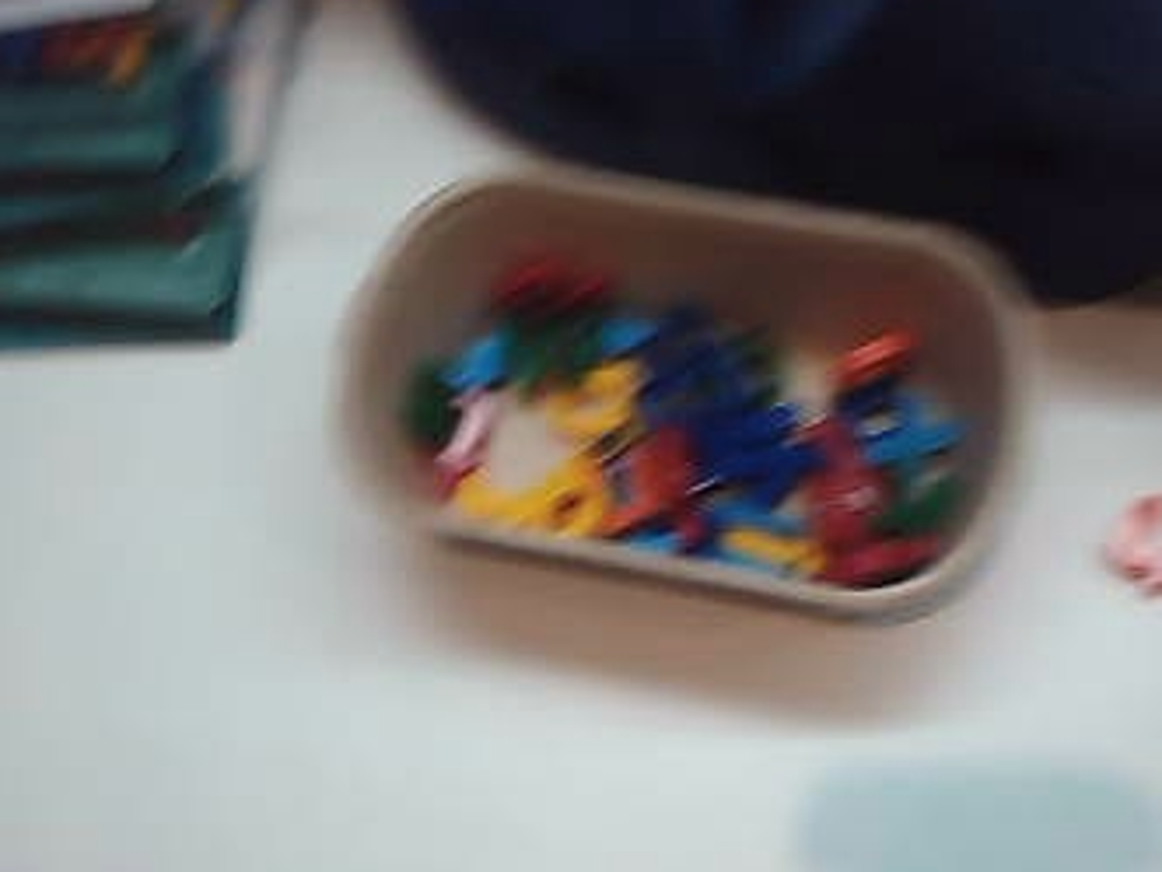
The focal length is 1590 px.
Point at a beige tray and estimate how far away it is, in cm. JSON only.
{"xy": [834, 278], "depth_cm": 46.5}
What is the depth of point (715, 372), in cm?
47.8
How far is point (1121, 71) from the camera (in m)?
0.414
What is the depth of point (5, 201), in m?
0.494
